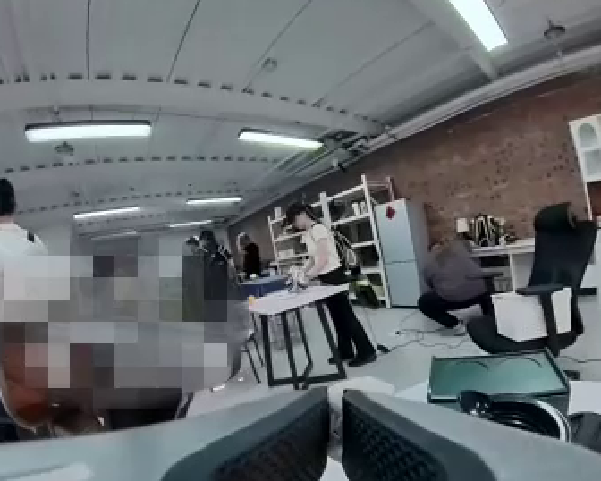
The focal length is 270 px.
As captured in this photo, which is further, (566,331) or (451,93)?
(451,93)

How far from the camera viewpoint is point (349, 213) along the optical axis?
172.07 inches

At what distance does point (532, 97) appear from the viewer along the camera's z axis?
2.241m

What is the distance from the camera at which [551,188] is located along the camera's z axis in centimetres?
223.0

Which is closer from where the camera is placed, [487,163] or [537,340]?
[537,340]

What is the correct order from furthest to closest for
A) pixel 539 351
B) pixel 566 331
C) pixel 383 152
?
pixel 383 152, pixel 566 331, pixel 539 351

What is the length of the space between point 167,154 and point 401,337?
397.2cm

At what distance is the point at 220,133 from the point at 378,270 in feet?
9.650

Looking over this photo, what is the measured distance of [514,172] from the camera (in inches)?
100.86

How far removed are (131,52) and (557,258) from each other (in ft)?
10.793

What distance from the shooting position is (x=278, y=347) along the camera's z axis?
292.9cm

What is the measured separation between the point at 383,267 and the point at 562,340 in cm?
282.0

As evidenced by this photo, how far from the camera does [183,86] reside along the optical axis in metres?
2.420

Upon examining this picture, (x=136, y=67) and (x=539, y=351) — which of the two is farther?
(x=136, y=67)

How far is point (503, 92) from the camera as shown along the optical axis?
2376 millimetres

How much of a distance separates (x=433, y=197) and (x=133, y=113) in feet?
12.638

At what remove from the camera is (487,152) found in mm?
2794

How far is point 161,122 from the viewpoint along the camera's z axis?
116.49 inches

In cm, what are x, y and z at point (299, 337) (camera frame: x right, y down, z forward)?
(-2.5, 115.9, 312.5)

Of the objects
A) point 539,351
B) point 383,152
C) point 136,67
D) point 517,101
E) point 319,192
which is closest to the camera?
point 539,351

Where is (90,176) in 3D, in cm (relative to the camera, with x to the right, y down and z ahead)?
(-330.5, -103.3, 373.1)

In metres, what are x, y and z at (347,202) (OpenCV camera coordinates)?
(0.777, -0.629, 4.405)

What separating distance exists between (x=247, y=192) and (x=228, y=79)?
122.82 inches
